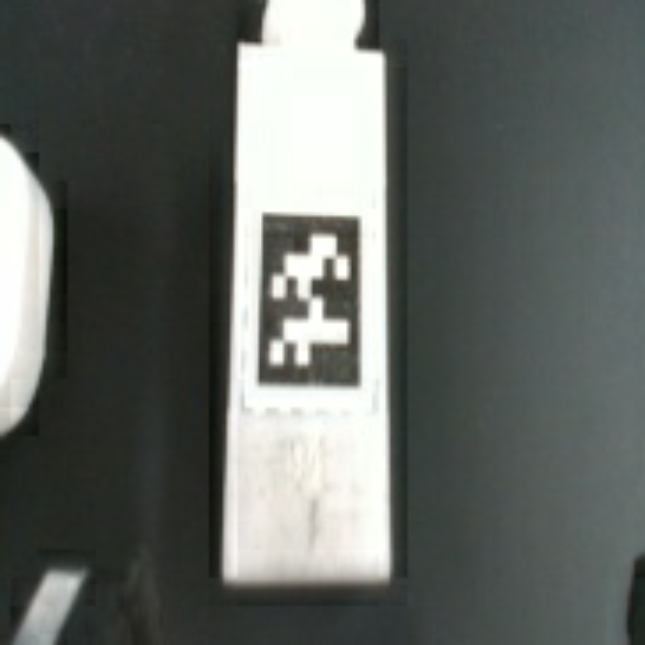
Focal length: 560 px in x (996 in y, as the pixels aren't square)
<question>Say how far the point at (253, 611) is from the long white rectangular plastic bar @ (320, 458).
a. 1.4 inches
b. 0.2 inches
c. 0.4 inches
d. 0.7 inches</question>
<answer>a</answer>
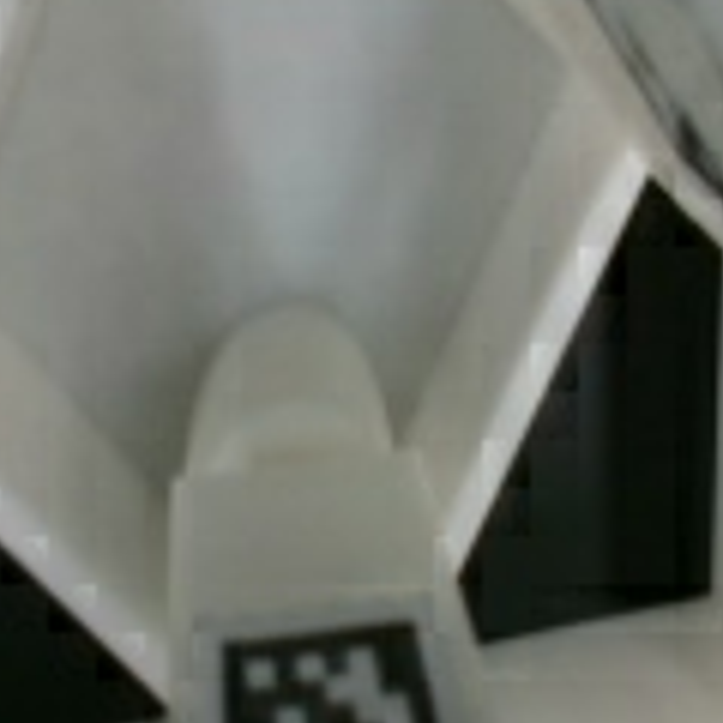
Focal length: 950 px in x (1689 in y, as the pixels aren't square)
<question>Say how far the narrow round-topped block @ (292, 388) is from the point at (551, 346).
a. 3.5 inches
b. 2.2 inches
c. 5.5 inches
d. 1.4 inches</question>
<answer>d</answer>
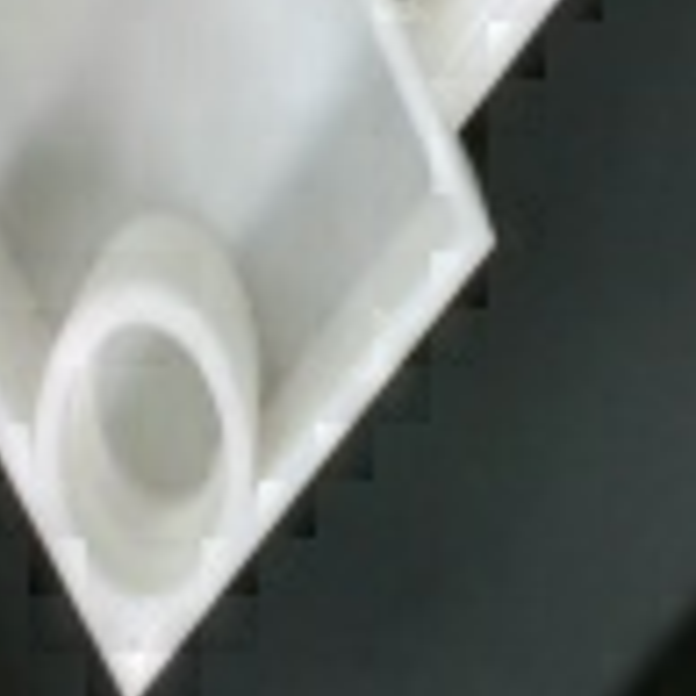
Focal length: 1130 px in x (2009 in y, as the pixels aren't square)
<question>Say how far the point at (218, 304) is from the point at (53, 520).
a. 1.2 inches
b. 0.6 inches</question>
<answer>a</answer>
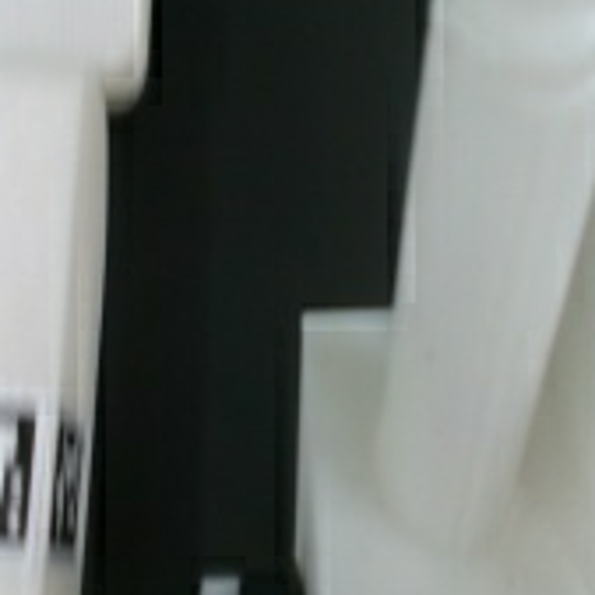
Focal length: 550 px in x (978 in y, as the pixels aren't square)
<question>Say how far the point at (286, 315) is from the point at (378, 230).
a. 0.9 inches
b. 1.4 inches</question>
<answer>b</answer>
